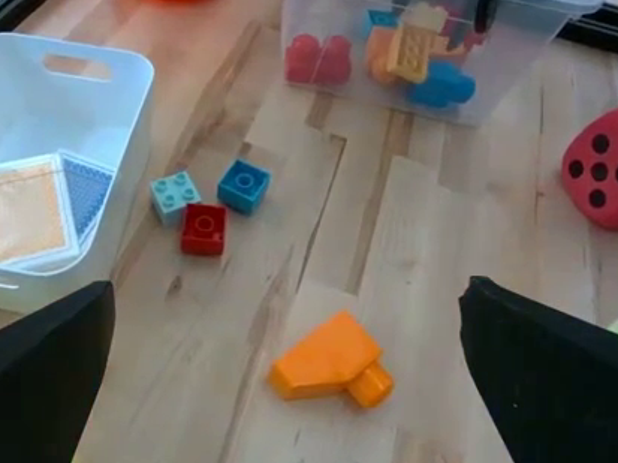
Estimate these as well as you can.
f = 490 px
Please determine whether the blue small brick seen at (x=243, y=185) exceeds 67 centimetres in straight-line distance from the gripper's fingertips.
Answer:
no
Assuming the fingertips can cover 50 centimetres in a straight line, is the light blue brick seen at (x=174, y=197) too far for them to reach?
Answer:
no
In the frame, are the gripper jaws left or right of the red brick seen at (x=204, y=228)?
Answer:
right
